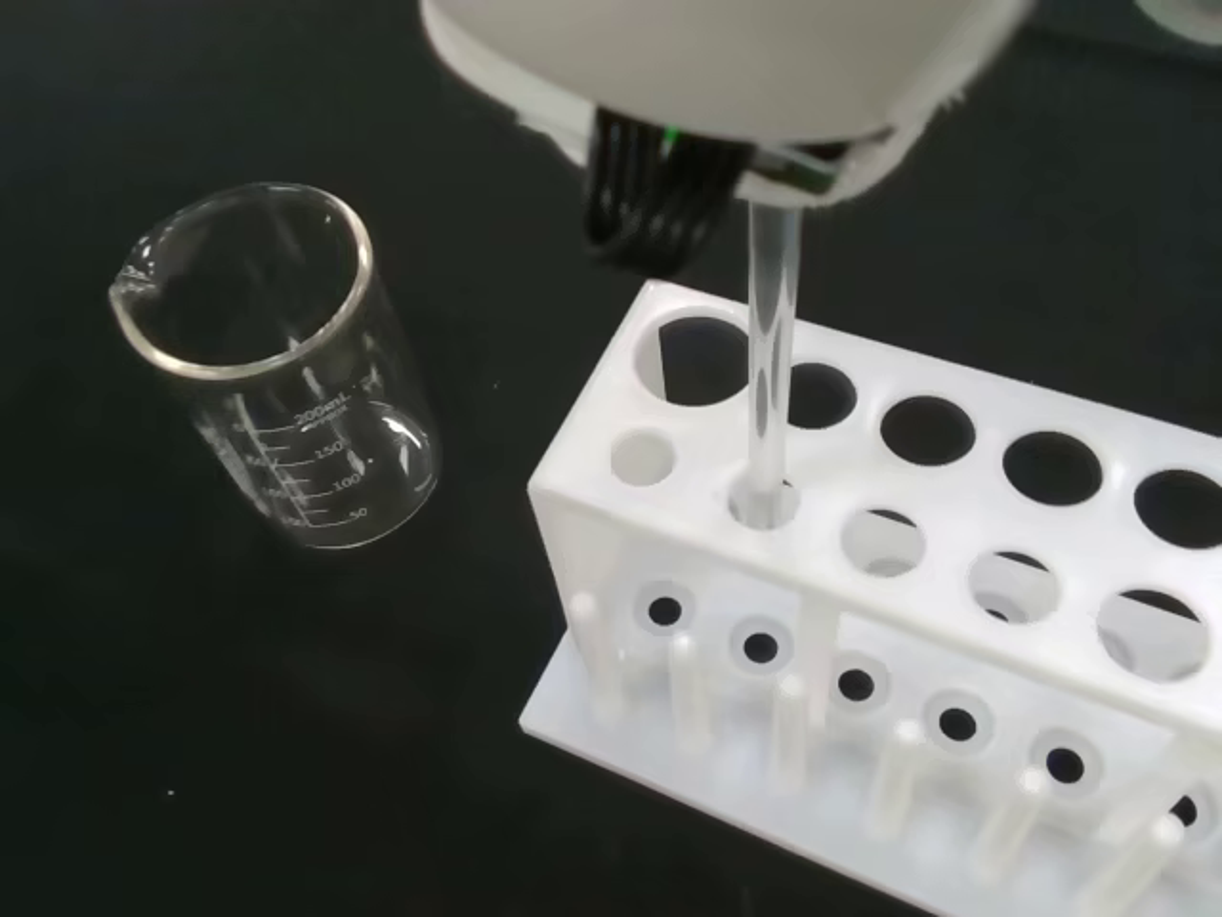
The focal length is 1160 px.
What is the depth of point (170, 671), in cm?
36.2
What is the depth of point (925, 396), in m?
0.286
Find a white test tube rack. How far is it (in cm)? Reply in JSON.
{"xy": [917, 633], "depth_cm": 25.5}
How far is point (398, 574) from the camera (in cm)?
37.3
